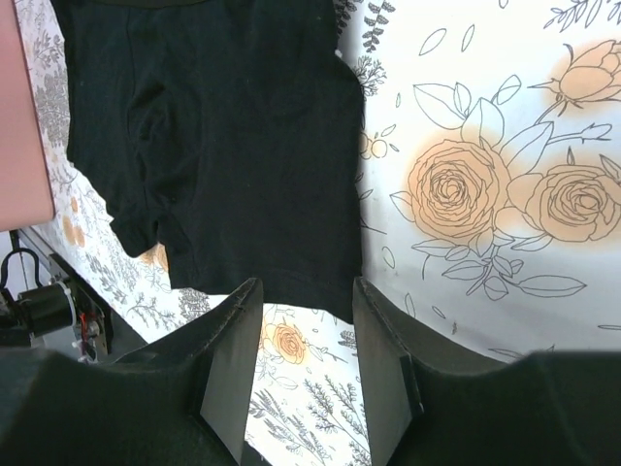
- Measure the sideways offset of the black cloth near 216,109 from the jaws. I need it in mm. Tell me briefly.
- For the black cloth near 216,109: 56 mm left.
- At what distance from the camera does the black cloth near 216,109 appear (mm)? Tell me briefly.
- Somewhere near 229 mm.
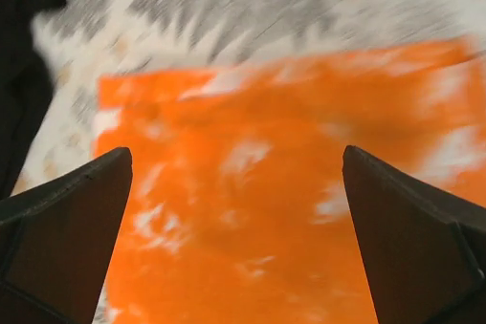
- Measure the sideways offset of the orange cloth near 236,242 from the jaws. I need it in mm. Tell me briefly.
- For the orange cloth near 236,242: 1 mm left.
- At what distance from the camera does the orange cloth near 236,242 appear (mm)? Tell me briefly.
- Somewhere near 235 mm.
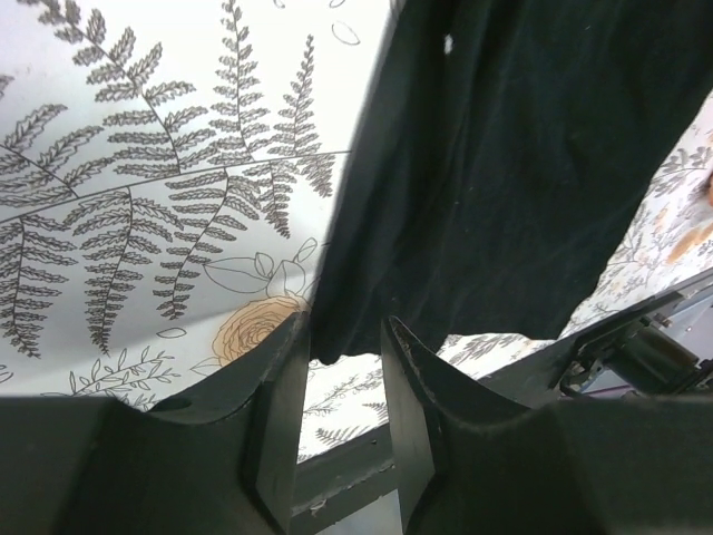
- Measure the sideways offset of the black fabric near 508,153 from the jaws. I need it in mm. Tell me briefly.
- For the black fabric near 508,153: 62 mm right.
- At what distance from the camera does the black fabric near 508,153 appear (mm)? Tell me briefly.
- Somewhere near 165 mm.
